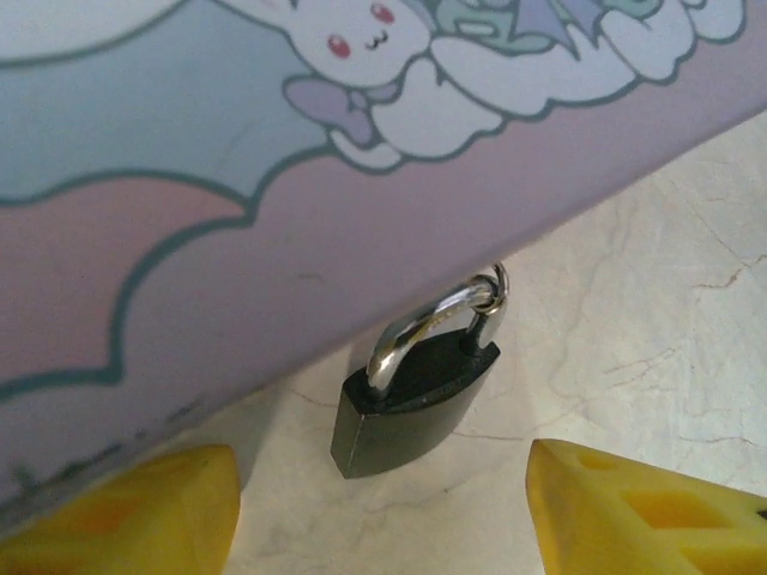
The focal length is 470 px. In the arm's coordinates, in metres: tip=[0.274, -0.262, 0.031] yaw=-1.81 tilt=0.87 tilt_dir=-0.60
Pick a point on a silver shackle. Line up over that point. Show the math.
Silver shackle: at (420, 330)
Going straight down, the gripper lands at: (378, 466)
Offset right in the picture ≈ -0.002 m
Offset up in the picture ≈ 0.022 m
Picture right, in the arm's axes = (cos(yaw), sin(yaw)) = (cos(-1.81), sin(-1.81)) = (-0.237, -0.972)
Picture up, in the arm's axes = (-sin(yaw), cos(yaw)) = (0.972, -0.237)
Move = offset right * picture right + offset up * picture up = -0.002 * (-0.237, -0.972) + 0.022 * (0.972, -0.237) = (0.022, -0.003) m
Goal = tip + move = (0.274, -0.262) + (0.022, -0.003) = (0.296, -0.265) m
Length of the move = sqrt(0.022^2 + (-0.003)^2) = 0.022 m
Lined up already (within 0.02 m)? 0.022 >= 0.02, so no
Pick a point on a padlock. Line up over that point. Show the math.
Padlock: at (414, 407)
Going straight down, the gripper lands at: (378, 466)
Offset right in the picture ≈ 0.002 m
Offset up in the picture ≈ 0.011 m
Picture right, in the arm's axes = (cos(yaw), sin(yaw)) = (cos(-1.81), sin(-1.81)) = (-0.237, -0.972)
Picture up, in the arm's axes = (-sin(yaw), cos(yaw)) = (0.972, -0.237)
Move = offset right * picture right + offset up * picture up = 0.002 * (-0.237, -0.972) + 0.011 * (0.972, -0.237) = (0.010, -0.005) m
Goal = tip + move = (0.274, -0.262) + (0.010, -0.005) = (0.284, -0.267) m
Length of the move = sqrt(0.010^2 + (-0.005)^2) = 0.011 m
Lined up already (within 0.02 m)? 0.011 < 0.02, so yes
